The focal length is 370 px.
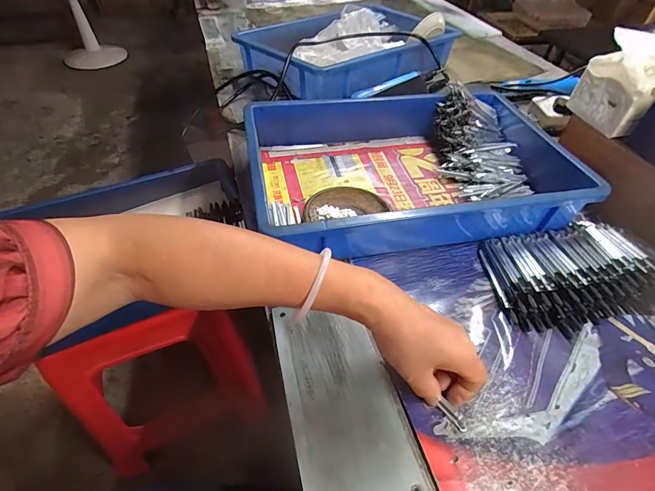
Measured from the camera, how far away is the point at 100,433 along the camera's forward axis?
676 mm

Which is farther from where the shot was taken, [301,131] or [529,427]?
[301,131]

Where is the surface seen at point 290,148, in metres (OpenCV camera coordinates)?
(-0.060, -0.158, 0.593)

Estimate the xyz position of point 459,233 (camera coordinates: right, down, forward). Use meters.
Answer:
(0.169, -0.015, 0.467)

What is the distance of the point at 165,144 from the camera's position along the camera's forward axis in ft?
5.385

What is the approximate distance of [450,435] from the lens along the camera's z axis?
0.321 meters

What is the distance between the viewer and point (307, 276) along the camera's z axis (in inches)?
11.18

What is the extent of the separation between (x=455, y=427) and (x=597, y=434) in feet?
0.417

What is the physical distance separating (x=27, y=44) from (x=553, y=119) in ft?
8.411

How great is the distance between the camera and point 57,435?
922 mm

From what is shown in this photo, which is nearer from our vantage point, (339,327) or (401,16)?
(339,327)

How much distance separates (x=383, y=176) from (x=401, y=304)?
318mm

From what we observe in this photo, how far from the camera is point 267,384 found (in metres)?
1.044

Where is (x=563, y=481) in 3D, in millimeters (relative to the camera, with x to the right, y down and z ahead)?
(194, 194, 301)

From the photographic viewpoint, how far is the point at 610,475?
30.5 centimetres

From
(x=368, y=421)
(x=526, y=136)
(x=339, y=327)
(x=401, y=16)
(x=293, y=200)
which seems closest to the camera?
(x=368, y=421)

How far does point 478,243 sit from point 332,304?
0.277 m

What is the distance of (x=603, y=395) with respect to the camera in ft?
1.146

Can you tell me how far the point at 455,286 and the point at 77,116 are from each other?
1923 mm

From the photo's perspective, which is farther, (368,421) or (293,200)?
(293,200)

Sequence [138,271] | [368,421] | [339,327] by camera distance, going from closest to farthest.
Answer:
[138,271], [368,421], [339,327]

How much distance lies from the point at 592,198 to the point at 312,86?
45.8 cm

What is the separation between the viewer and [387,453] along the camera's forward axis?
0.988 ft
